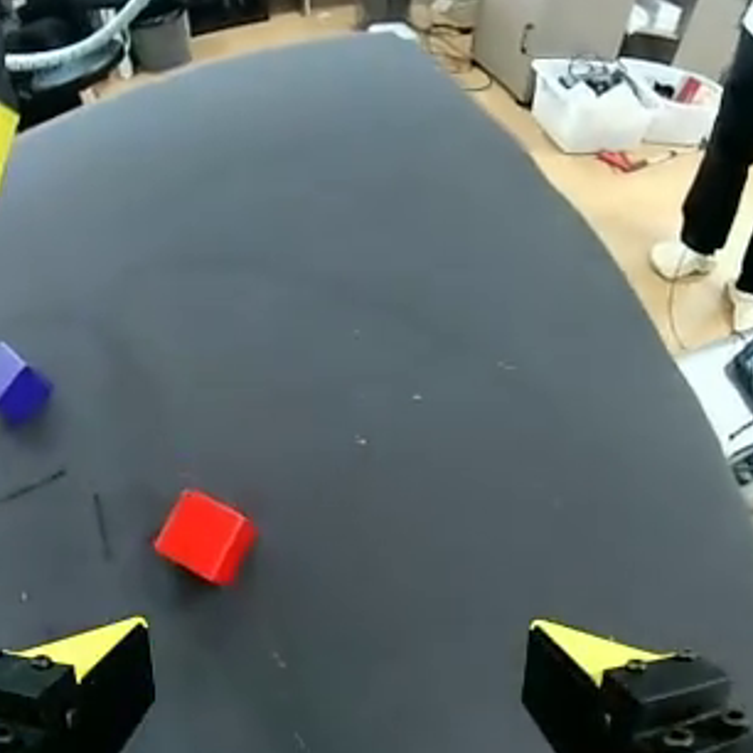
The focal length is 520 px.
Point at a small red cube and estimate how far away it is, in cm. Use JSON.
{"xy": [205, 537], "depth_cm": 21.1}
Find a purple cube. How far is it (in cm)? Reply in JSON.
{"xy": [13, 390], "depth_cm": 24.3}
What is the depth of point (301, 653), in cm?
22.2
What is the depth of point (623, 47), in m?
1.287
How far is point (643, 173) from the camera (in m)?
1.371
